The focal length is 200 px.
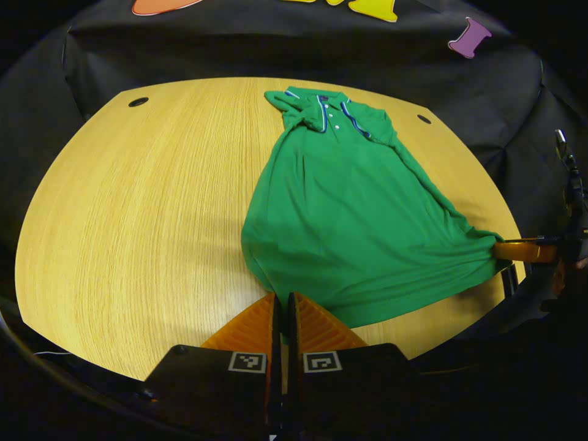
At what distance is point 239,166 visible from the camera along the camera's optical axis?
20.9cm

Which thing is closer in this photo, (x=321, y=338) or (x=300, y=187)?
(x=321, y=338)

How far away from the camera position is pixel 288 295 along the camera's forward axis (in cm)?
13.8

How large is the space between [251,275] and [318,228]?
73 millimetres

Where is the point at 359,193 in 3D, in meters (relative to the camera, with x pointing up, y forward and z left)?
(0.032, 0.195, -0.069)

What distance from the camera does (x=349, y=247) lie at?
16.1cm

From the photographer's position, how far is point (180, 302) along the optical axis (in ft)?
0.44

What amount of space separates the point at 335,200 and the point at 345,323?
0.13m

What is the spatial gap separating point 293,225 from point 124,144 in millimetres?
303

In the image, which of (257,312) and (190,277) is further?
(190,277)

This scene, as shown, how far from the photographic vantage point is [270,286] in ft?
0.47

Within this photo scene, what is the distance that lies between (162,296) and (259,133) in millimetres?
247

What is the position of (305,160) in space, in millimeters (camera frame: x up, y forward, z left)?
(76, 207, -14)

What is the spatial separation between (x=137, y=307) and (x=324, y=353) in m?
0.17

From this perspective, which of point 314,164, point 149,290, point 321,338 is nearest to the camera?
point 321,338

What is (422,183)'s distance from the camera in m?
0.22

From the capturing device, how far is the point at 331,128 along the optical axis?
0.832 ft

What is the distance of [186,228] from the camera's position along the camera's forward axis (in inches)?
6.54

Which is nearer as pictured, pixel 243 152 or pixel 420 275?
pixel 420 275

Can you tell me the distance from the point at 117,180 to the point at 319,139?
0.905ft

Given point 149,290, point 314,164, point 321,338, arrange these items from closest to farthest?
point 321,338 < point 149,290 < point 314,164

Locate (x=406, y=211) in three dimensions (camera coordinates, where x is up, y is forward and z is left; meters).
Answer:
(0.012, 0.190, -0.123)

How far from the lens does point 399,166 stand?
0.23m
